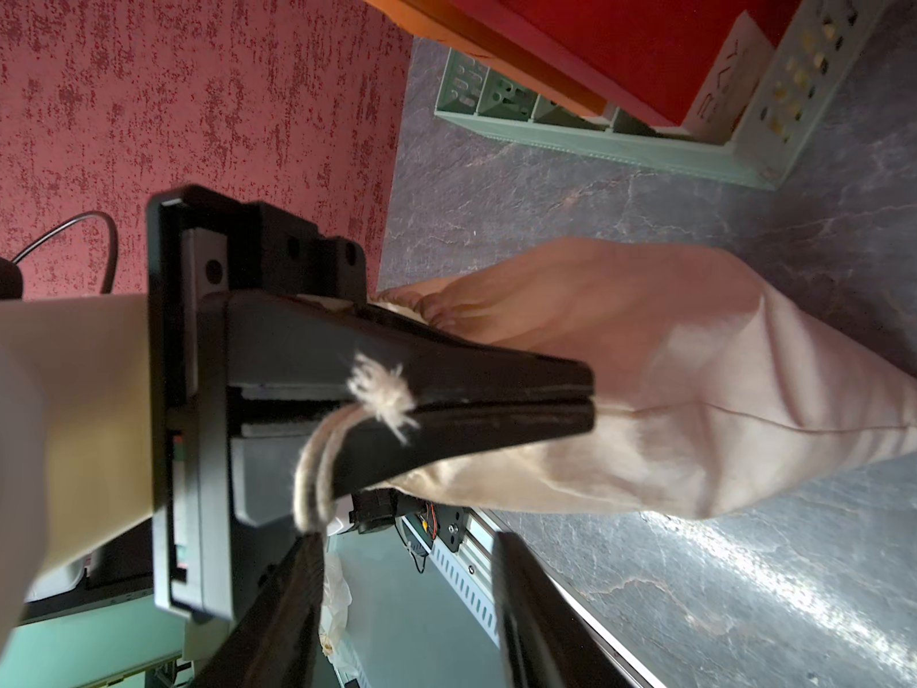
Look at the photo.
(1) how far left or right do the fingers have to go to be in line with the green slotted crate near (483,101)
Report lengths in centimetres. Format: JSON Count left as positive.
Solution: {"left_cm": -8.0}
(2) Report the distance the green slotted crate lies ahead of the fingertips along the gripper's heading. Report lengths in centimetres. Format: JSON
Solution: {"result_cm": 39.4}
